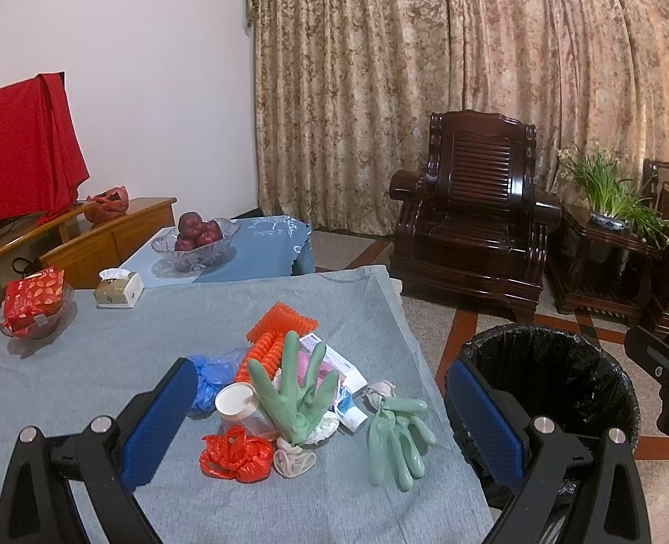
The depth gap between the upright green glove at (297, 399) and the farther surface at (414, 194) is 1.09m.
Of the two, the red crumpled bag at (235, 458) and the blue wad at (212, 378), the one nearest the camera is the red crumpled bag.
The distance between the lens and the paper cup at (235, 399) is 0.31m.
